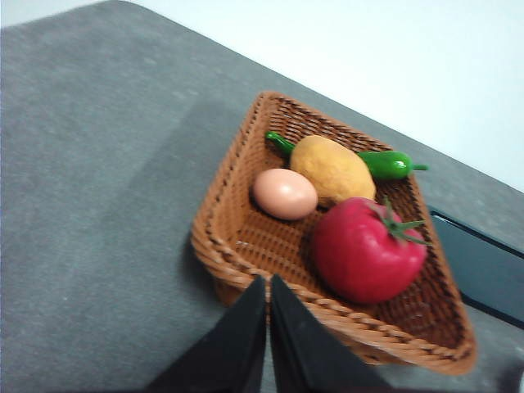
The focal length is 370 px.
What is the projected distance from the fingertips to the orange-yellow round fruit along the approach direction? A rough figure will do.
About 23 cm
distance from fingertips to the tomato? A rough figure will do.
About 15 cm
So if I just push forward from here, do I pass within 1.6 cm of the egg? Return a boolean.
False
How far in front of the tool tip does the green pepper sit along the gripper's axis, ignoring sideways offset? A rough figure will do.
About 28 cm
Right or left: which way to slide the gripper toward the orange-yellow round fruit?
Right
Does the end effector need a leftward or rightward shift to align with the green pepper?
Right
